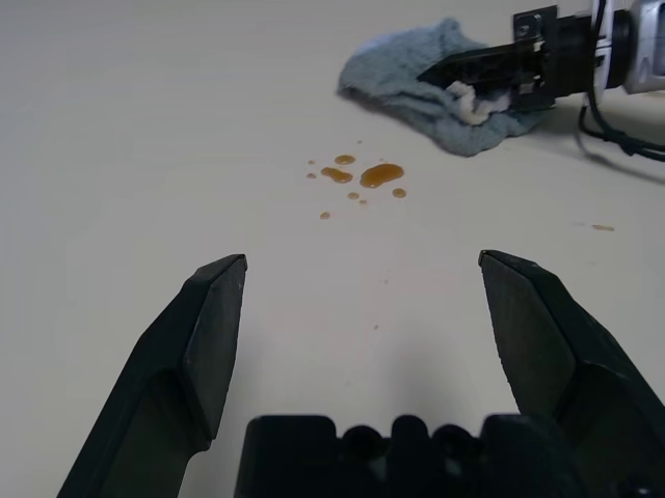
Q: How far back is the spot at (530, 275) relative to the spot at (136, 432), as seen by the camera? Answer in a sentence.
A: The depth of the spot at (530, 275) exceeds that of the spot at (136, 432) by 3.1 cm.
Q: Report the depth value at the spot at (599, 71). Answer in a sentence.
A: The spot at (599, 71) has a depth from the camera of 27.9 cm.
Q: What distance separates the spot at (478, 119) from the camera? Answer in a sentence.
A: In camera coordinates, the spot at (478, 119) has a depth of 31.4 cm.
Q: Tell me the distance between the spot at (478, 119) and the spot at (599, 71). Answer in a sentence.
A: From the spot at (478, 119) to the spot at (599, 71) it is 8.2 cm.
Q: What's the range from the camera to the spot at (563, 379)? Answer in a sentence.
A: The spot at (563, 379) is at a depth of 7.8 cm.
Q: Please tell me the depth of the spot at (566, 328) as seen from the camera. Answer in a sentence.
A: In camera coordinates, the spot at (566, 328) has a depth of 8.2 cm.
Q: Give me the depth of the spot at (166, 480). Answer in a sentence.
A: The distance from the camera to the spot at (166, 480) is 7.5 cm.
